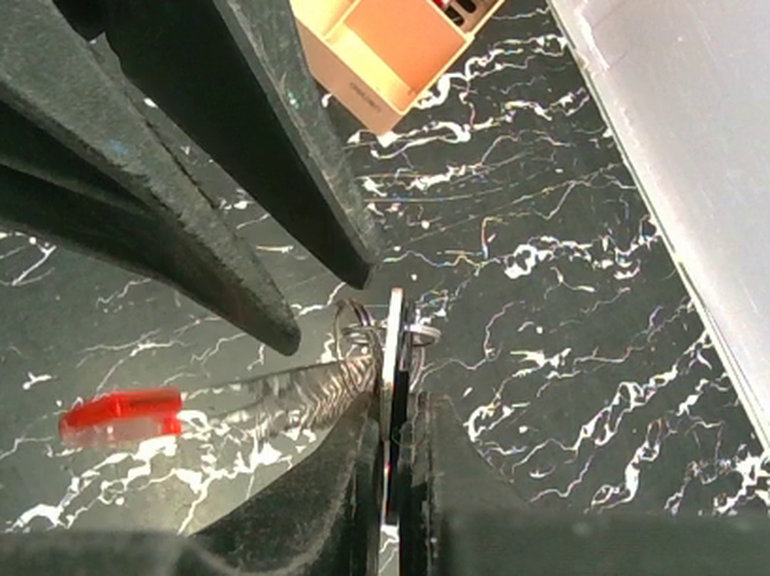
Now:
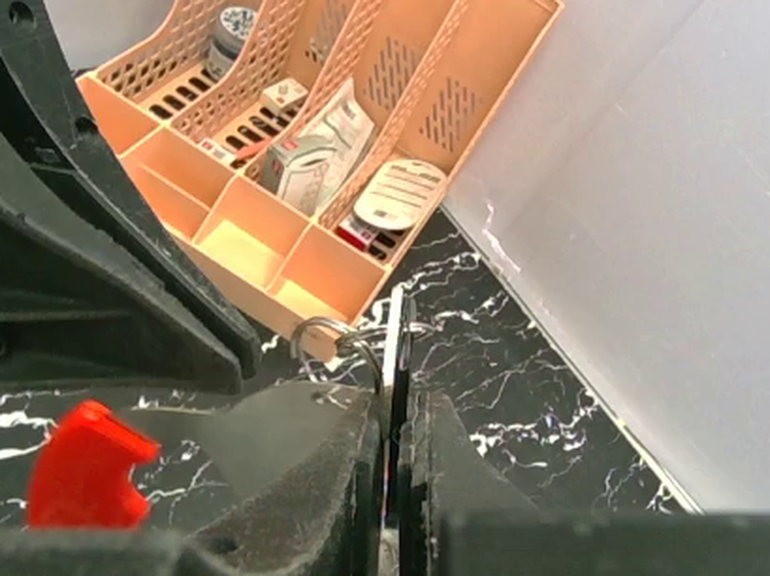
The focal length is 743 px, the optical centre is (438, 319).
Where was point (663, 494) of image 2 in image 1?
[704, 341]
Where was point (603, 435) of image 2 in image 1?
[657, 269]
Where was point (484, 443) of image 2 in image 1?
[534, 255]
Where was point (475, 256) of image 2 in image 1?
[561, 41]
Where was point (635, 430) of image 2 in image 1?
[690, 269]
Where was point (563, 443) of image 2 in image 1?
[616, 270]
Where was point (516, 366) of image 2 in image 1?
[583, 177]
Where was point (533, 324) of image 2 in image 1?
[609, 133]
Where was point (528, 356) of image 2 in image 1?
[597, 168]
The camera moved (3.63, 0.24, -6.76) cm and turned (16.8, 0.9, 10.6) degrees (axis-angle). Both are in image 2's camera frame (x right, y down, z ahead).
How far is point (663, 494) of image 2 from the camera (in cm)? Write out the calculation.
Same point in image 1: (704, 341)
Lens distortion: small
With the camera's turn undone = (704, 341) rotated by (-16.8, -0.9, -10.6) degrees = (722, 514)
Parallax in x = 722 - 663 = 59 px
Pixels from centre = 722 - 438 = 284 px
Depth = (focal length · move right - pixels from centre · move ahead) / parallax = (743 · 3.63 - 284 · (-6.76)) / 59 = (2697.09 - (-1919.84)) / 59 = 4616.93 / 59 = 78.3 cm
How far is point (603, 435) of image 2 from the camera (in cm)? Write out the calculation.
Same point in image 1: (657, 269)
Lens distortion: small
With the camera's turn undone = (657, 269) rotated by (-16.8, -0.9, -10.6) degrees = (655, 449)
Parallax in x = 655 - 603 = 52 px
Pixels from centre = 655 - 438 = 217 px
Depth = (focal length · move right - pixels from centre · move ahead) / parallax = (743 · 3.63 - 217 · (-6.76)) / 52 = (2697.09 - (-1466.92)) / 52 = 4164.01 / 52 = 80.1 cm
